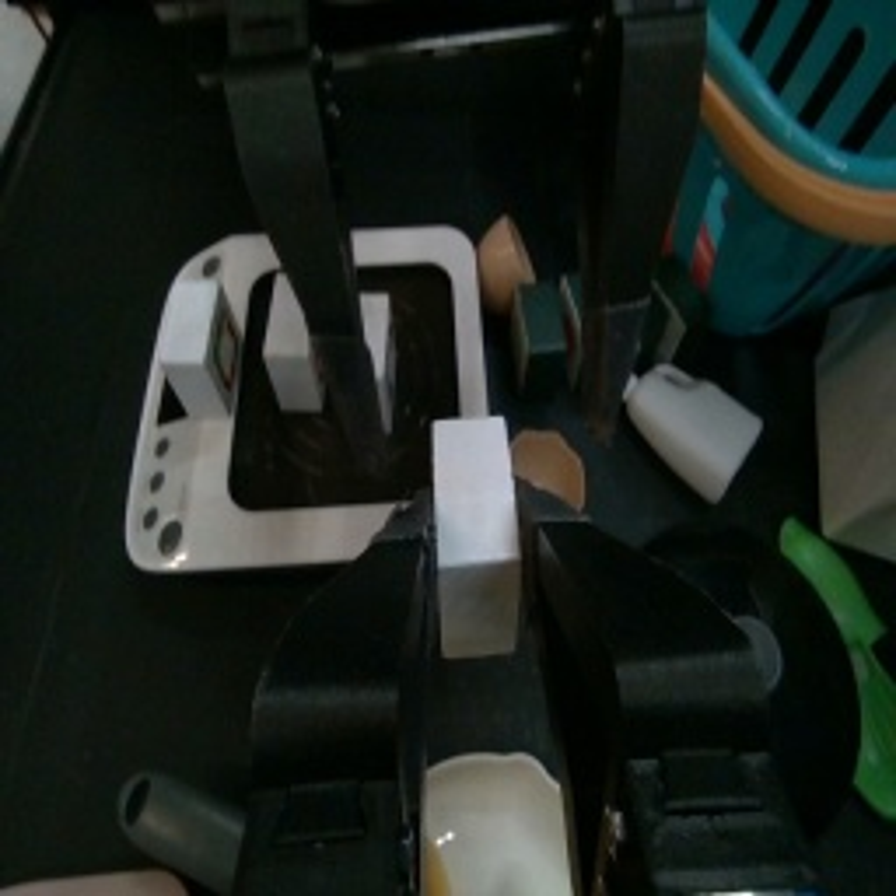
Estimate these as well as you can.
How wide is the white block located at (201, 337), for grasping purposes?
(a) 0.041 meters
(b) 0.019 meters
a
